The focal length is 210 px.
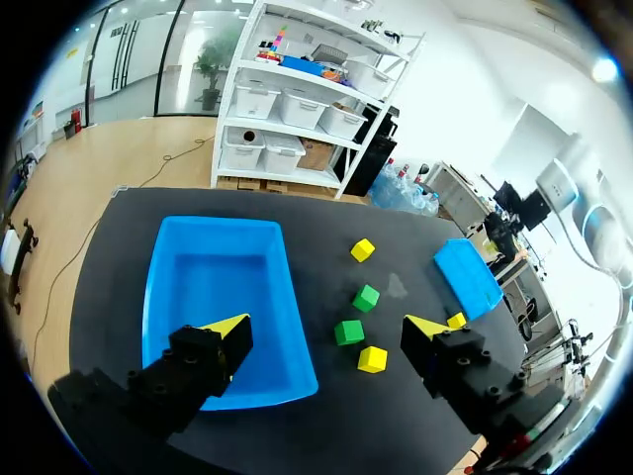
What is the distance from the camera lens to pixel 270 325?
258 mm

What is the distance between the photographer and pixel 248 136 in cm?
121.8

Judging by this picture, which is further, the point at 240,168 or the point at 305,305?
the point at 240,168

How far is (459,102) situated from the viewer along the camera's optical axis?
1709 millimetres

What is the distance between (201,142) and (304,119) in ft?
4.052

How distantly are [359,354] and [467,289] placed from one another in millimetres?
354

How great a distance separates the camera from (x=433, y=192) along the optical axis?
6.408 feet

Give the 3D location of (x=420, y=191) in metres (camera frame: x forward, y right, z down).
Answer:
(1.747, 0.872, -0.465)

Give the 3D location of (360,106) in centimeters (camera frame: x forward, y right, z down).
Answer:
(164.1, 32.0, -127.3)

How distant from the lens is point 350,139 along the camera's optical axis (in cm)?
152.1

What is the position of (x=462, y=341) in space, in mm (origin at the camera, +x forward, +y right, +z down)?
(61, 52, 38)

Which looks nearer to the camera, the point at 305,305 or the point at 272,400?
the point at 272,400

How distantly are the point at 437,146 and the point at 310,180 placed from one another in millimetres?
1727

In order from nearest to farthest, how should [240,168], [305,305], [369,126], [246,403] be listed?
[246,403], [305,305], [240,168], [369,126]

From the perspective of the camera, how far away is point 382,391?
0.809ft

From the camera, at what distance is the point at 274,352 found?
0.773 feet

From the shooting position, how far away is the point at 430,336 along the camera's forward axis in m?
0.075

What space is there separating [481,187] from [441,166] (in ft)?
2.115

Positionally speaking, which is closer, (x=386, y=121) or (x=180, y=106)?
(x=386, y=121)

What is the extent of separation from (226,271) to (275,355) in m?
0.140

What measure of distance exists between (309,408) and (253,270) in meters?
0.213

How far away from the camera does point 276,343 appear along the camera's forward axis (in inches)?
9.62

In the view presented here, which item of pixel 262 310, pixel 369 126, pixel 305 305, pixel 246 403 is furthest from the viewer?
pixel 369 126
